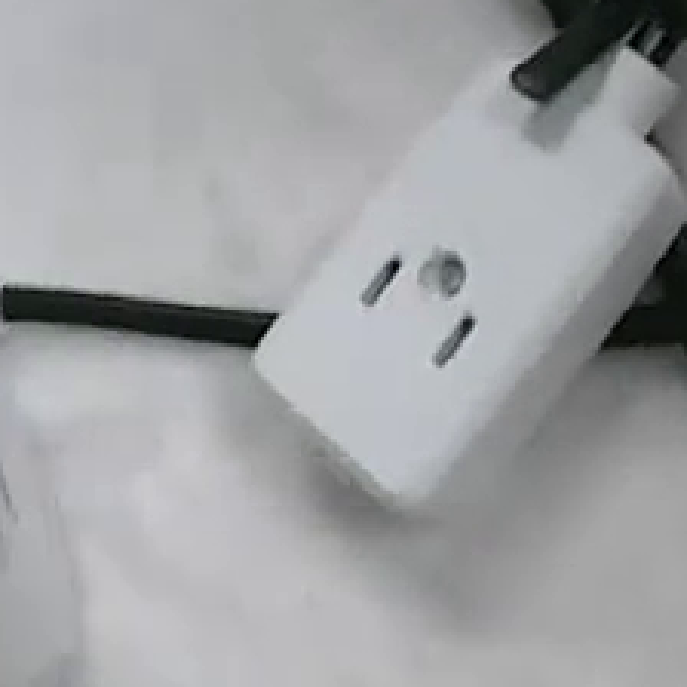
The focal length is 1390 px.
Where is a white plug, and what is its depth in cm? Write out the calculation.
Location: (501, 253)
Endpoints: (336, 459), (650, 66)
Span in pixels = sqrt((650 - 336)**2 + (459 - 66)**2) = 503 px
Physical span ~ 5.2 cm
Depth = focal length * physical span / span in pixels = 1390 * 5.2 / 503 = 14.4 cm
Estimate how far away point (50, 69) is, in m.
0.177
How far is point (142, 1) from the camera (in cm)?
17.2
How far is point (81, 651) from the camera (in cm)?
18.9
